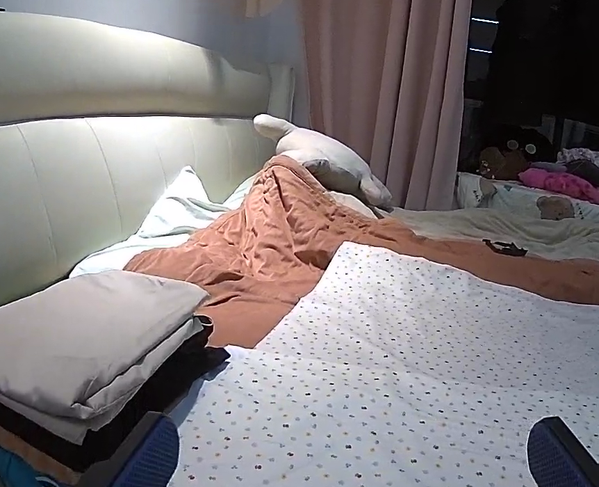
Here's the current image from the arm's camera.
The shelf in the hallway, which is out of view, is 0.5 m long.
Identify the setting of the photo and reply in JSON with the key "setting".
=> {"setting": "bedroom"}
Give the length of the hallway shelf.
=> The hallway shelf is 0.5 m long.
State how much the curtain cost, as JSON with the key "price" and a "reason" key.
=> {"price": null, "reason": "The price of the curtain can't be told from the photo."}
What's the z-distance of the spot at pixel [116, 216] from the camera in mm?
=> The depth is 1001mm.
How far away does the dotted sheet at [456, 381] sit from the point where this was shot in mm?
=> I'd estimate 623mm.
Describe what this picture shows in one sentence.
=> A bed with a padded pale headboard is covered with a rust-brown blanket and a white patterned sheet, with folded fabric at the left, a white plush toy or pillow near the headboard, and pink curtains behind.
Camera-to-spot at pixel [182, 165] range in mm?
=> The camera is 1263mm from the spot at pixel [182, 165].
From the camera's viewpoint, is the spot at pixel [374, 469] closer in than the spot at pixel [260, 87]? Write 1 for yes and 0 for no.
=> 1
